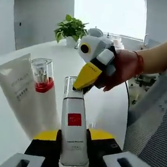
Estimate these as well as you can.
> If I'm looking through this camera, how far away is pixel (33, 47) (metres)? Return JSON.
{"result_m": 1.137}
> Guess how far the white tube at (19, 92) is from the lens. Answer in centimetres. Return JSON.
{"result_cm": 11.4}
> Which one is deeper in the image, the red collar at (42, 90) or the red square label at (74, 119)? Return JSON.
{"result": "red collar"}
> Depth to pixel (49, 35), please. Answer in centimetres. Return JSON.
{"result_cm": 253.7}
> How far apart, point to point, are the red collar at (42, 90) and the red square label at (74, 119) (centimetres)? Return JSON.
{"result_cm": 8.5}
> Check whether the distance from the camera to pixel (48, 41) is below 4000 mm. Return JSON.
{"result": true}
